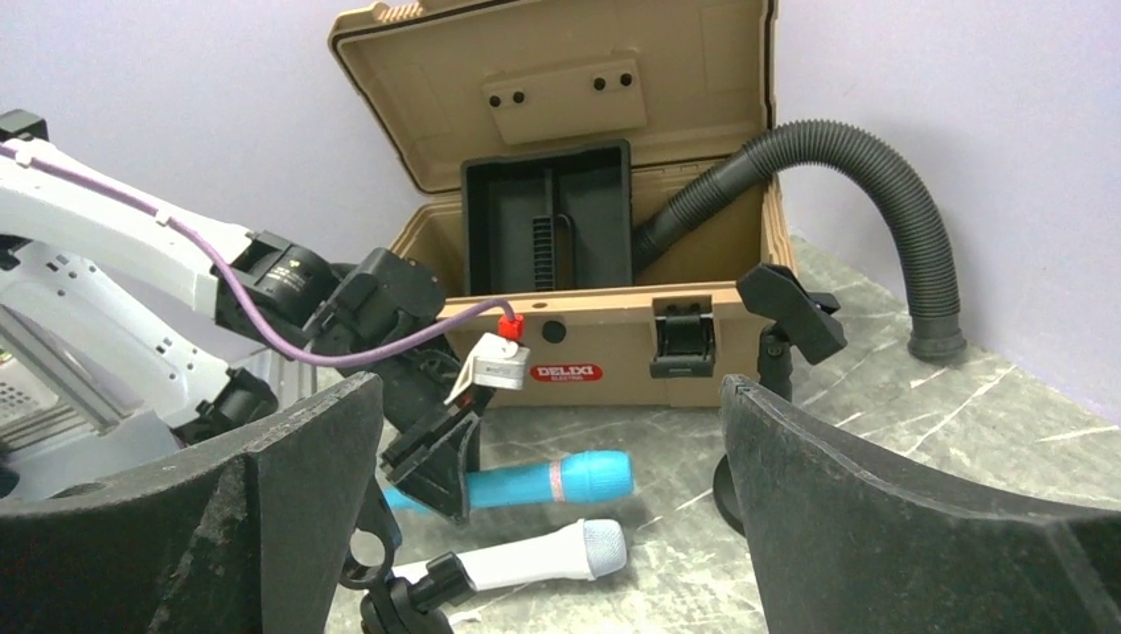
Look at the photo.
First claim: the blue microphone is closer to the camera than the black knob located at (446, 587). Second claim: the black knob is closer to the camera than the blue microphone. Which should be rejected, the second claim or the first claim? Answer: the first claim
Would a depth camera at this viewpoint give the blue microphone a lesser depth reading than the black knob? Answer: no
